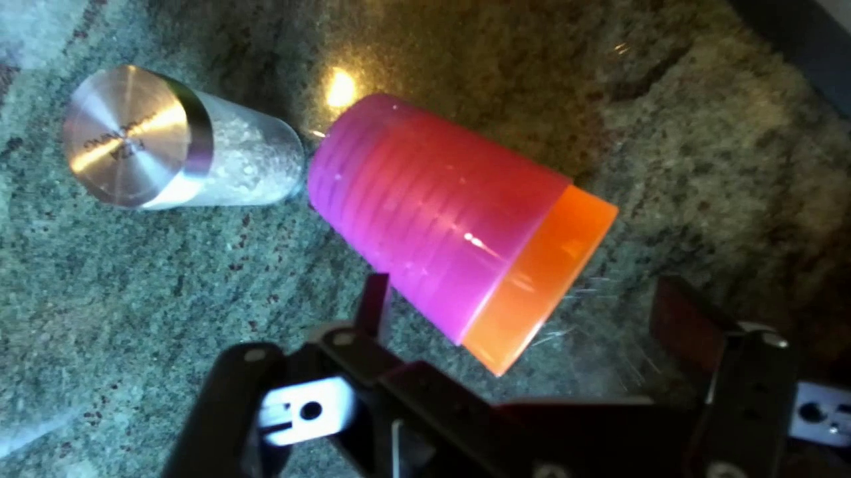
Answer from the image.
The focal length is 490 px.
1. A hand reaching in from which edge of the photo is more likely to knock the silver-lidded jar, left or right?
Left.
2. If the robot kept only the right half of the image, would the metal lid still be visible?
No.
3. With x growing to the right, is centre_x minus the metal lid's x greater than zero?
Yes.
